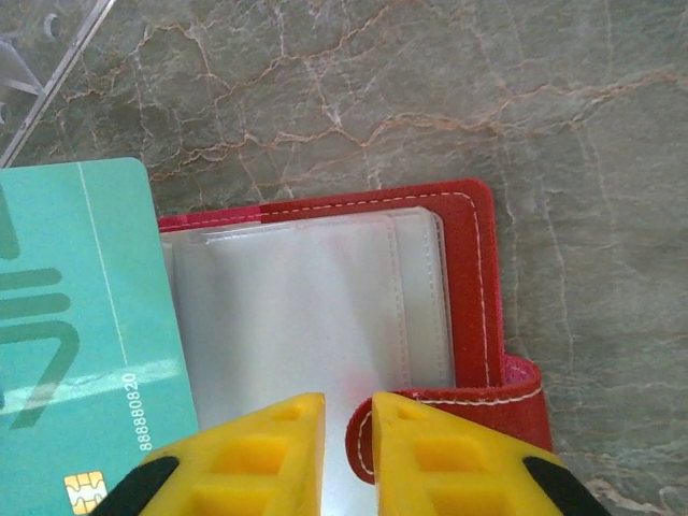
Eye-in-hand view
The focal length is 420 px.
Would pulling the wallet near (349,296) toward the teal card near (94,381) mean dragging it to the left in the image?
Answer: yes
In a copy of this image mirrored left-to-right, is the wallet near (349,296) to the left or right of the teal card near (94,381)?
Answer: left
